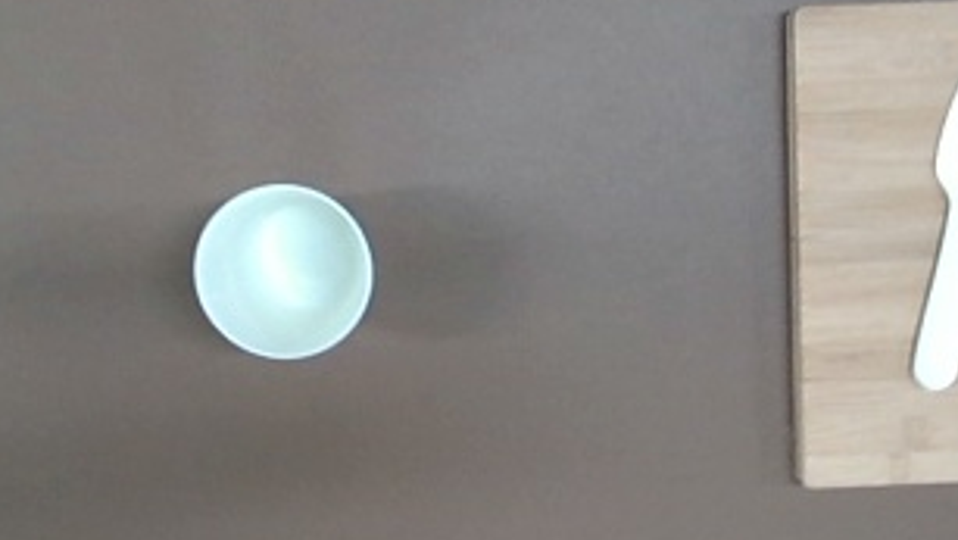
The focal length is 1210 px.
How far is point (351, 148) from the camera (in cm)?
60.1
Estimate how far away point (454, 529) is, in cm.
61.6
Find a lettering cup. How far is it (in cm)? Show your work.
Location: (282, 254)
Edges: (195, 271), (372, 271)
Apparent size = 372 - 195 = 177 px
True size ≈ 8.5 cm
Depth = focal length * true size / apparent size = 1210 * 8.5 / 177 = 58.1 cm
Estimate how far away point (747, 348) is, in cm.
61.1
